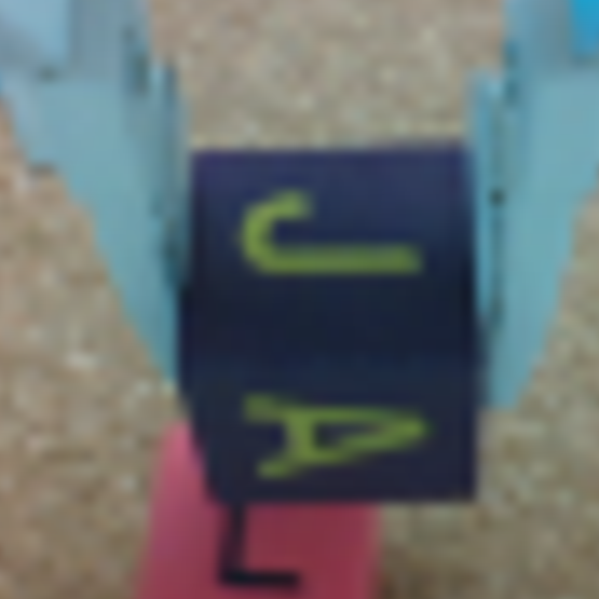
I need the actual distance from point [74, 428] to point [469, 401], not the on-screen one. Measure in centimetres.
It's about 10.5 centimetres.
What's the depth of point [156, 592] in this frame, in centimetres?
It's roughly 20.8 centimetres from the lens.
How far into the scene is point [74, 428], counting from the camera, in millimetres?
Depth: 266 millimetres.
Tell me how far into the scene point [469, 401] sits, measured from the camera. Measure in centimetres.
Estimated at 18.2 centimetres.
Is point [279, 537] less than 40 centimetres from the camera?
yes
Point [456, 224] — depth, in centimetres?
About 18.0 centimetres.
